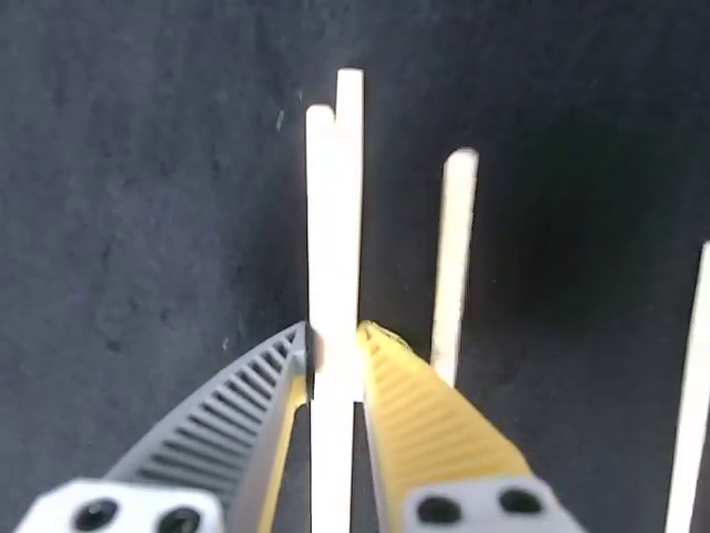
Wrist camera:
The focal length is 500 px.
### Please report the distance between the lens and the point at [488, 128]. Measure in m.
Depth: 0.103 m.

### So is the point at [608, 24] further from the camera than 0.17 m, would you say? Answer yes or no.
no

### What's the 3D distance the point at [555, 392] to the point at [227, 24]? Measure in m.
My estimate is 0.119 m.

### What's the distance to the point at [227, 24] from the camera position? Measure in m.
I'd estimate 0.092 m.

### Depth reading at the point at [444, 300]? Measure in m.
Around 0.122 m.

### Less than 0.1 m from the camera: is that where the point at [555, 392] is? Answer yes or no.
no

